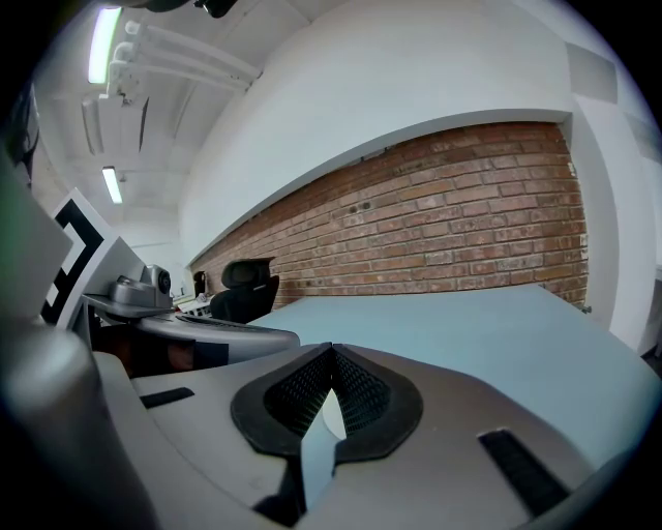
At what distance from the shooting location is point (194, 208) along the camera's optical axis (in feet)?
6.05

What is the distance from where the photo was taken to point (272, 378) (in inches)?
2.35

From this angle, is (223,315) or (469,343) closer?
(469,343)

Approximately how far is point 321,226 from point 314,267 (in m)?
0.24

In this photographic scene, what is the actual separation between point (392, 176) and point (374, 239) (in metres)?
0.30

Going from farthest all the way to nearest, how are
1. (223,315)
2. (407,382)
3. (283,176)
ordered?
(283,176) → (223,315) → (407,382)

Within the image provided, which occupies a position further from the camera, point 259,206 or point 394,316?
point 259,206

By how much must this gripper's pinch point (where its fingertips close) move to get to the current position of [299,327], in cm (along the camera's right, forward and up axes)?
(-11.7, 44.4, -17.9)

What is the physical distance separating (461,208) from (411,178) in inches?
9.54

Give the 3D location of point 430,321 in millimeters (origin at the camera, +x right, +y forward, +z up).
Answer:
(288, 402, -165)

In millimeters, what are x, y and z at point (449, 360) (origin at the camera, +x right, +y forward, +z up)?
(233, 240, -191)

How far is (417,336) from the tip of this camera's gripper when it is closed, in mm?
358

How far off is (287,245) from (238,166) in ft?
2.65

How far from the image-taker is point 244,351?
0.225 feet

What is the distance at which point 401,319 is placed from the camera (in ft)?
1.52

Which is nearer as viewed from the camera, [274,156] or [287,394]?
[287,394]

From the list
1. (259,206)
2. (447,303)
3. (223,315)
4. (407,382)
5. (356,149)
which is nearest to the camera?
(407,382)

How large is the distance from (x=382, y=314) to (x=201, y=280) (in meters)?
2.78

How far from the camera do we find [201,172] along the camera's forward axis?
1.60 meters

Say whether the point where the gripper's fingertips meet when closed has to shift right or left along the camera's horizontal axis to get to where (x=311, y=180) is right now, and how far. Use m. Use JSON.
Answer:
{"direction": "left", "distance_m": 0.107}

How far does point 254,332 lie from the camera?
8.1cm

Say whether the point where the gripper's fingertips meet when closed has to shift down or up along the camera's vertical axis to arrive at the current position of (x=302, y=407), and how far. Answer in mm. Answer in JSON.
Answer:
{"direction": "down", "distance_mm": 27}

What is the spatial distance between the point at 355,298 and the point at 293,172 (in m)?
0.73

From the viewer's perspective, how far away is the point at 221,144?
118.6 cm

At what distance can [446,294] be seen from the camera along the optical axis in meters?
0.55

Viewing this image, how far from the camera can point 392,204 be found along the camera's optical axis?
2.098 feet

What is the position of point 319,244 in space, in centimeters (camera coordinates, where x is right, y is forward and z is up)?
(-7.8, 88.0, 11.7)
